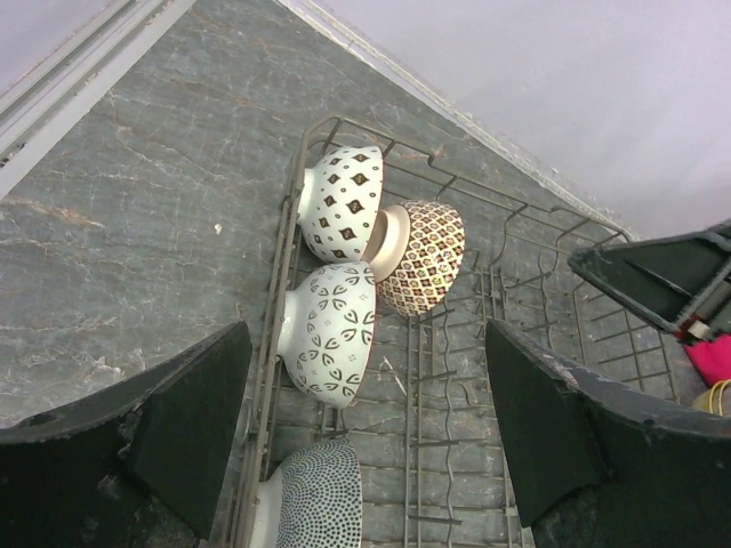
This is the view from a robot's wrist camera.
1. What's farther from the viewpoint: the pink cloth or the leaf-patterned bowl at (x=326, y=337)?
pink cloth
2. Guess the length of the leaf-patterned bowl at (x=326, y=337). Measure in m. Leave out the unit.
0.095
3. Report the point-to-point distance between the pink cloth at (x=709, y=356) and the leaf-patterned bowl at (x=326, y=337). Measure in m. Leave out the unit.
0.679
